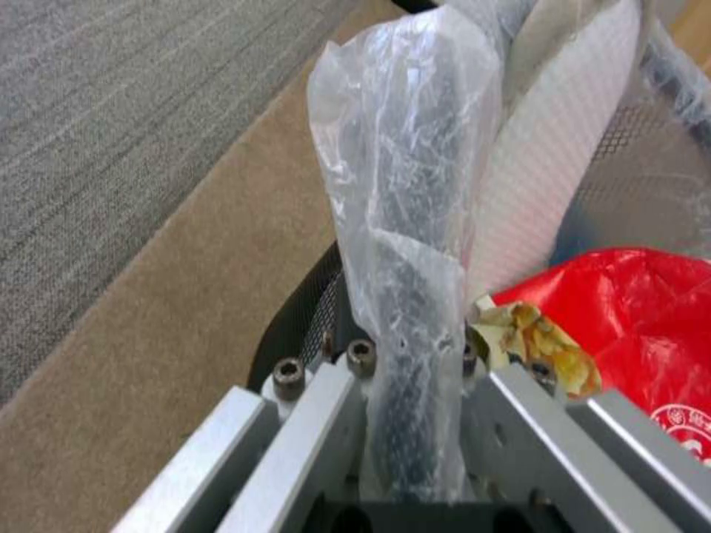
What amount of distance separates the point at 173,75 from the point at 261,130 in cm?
15.5

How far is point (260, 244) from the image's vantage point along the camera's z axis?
479 mm

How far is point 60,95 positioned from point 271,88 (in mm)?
300

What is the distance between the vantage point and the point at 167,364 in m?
0.375

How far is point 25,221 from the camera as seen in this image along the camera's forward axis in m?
0.396

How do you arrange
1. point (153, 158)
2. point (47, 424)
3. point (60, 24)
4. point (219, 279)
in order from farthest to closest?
point (60, 24) → point (153, 158) → point (219, 279) → point (47, 424)

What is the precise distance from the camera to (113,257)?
1.342 feet

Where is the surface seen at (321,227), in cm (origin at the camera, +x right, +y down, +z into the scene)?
(-4.7, -4.3, 52.4)

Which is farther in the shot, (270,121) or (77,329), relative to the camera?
(270,121)

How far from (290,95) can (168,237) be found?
30.4 cm

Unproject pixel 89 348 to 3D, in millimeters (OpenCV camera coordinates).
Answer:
(-267, 61, 359)

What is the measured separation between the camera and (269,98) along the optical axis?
0.617 m

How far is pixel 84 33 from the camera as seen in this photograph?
1.807 ft

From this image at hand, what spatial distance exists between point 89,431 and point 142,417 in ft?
0.140

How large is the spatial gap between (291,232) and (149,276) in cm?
18.0

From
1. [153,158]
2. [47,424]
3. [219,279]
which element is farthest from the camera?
[153,158]

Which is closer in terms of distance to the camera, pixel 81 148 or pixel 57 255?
pixel 57 255

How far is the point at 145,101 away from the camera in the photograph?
0.528m

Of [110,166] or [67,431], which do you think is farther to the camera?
[110,166]

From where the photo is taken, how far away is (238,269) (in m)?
0.453

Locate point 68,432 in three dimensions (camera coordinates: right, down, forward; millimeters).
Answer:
(-260, 113, 323)

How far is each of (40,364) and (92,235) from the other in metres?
0.123

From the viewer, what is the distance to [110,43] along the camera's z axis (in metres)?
0.559
